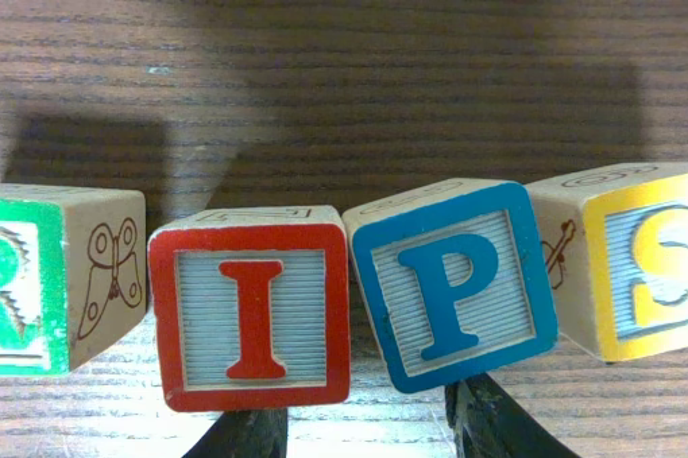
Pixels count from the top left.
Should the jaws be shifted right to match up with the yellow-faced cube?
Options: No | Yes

Yes

